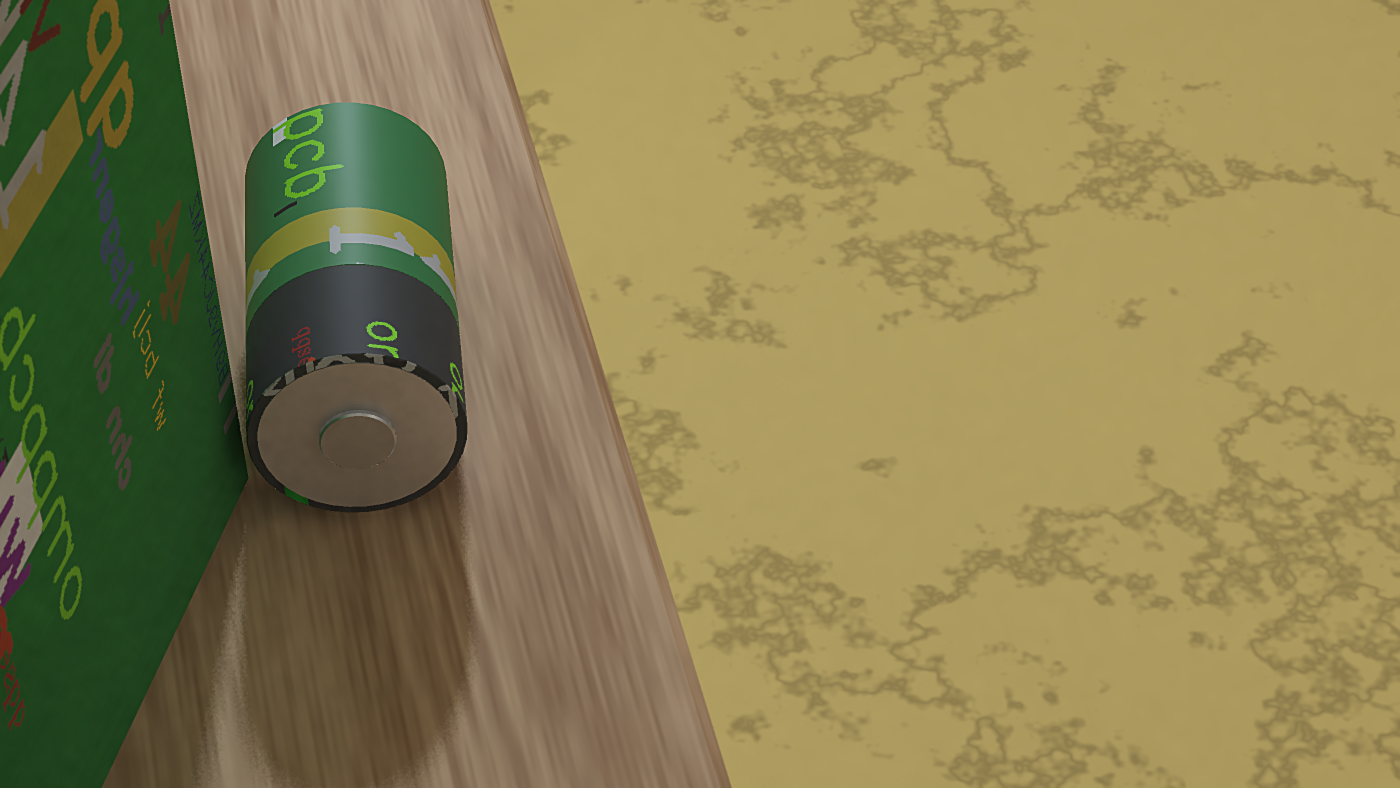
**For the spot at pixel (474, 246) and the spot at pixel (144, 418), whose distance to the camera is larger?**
The spot at pixel (474, 246) lies farther out.

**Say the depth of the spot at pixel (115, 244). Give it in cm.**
39.2 centimetres.

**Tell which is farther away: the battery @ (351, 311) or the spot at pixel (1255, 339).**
That would be the spot at pixel (1255, 339).

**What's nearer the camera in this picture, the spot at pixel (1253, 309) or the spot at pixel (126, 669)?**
Going with the spot at pixel (126, 669).

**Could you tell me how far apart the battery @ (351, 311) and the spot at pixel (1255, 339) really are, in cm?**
Approximately 123.7 centimetres.

